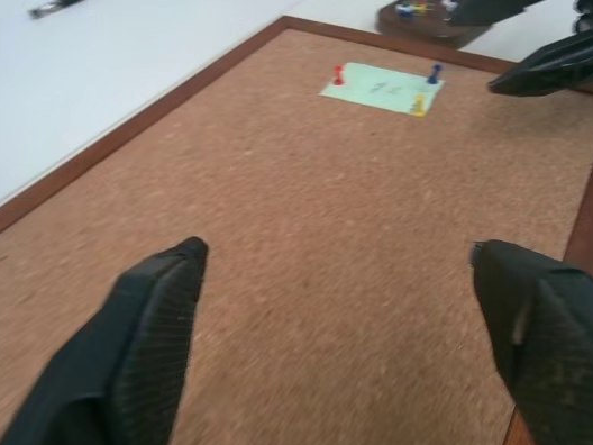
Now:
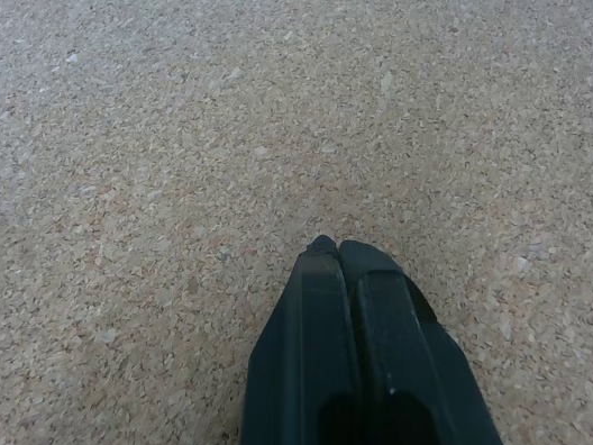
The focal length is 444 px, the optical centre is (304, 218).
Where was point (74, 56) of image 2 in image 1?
[249, 152]
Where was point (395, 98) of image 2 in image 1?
[431, 205]
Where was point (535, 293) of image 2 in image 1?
hidden
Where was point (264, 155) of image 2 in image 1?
[351, 225]
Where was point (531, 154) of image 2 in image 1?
hidden
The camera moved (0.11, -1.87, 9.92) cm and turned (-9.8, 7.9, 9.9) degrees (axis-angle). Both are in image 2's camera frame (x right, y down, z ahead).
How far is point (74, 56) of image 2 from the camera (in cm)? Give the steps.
In image 1: (249, 152)
Lens distortion: small
With the camera's turn undone = (249, 152) rotated by (9.8, -7.9, -9.9) degrees = (164, 86)
Parallax in x = 164 - 74 = 90 px
Pixels from centre = 164 - 304 = -140 px
Depth = (focal length × move right - pixels from centre × move ahead) / parallax = (444 × 0.11 - (-140) × 9.92) / 90 = (48.84 - (-1388.8)) / 90 = 1437.64 / 90 = 16.0 cm
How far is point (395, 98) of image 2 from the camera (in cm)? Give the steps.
In image 1: (431, 205)
Lens distortion: small
With the camera's turn undone = (431, 205) rotated by (9.8, -7.9, -9.9) degrees = (359, 113)
Parallax in x = 359 - 395 = -36 px
Pixels from centre = 359 - 304 = 55 px
Depth = (focal length × move right - pixels from centre × move ahead) / parallax = (444 × 0.11 - 55 × 9.92) / (-36) = (48.84 - 545.6) / (-36) = -496.76 / (-36) = 13.8 cm
